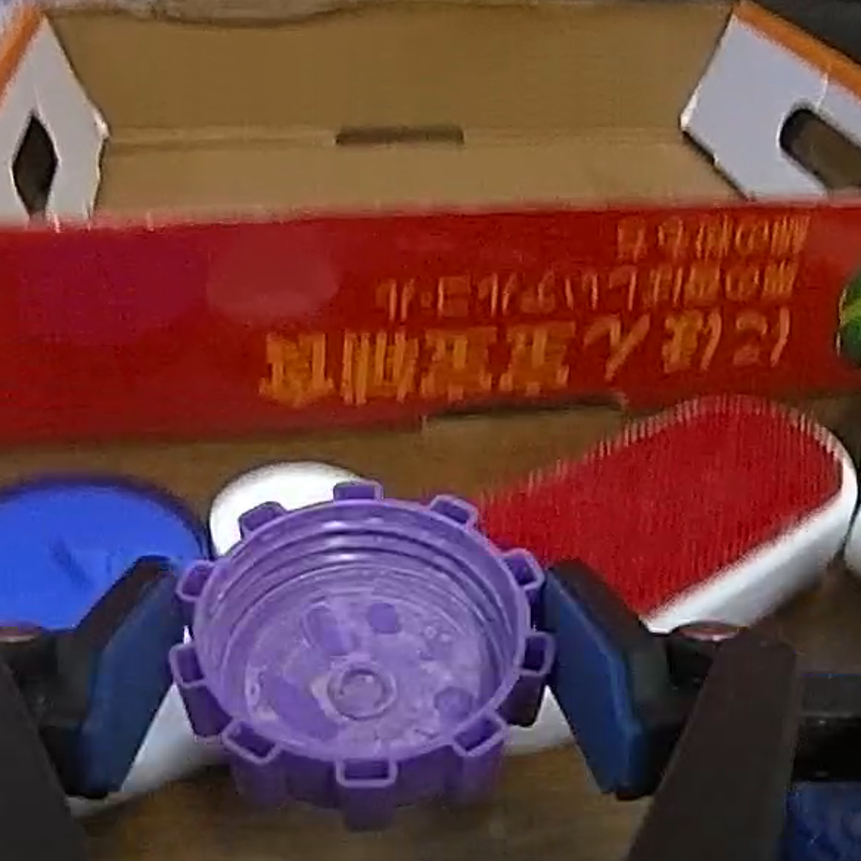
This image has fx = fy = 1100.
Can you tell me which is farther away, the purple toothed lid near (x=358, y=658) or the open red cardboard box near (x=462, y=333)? I think the open red cardboard box.
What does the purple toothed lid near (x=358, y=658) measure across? About 1.8 inches.
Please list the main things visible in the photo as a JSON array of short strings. ["purple lid with notched rim", "gripper jaws", "open red cardboard box", "blue round object", "white rounded object", "red-and-white brush-like object", "partly visible green object"]
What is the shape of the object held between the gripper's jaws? It is round and hollow, with evenly spaced rectangular projections around its outer edge.
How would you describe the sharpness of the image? Somewhat soft and blurry.
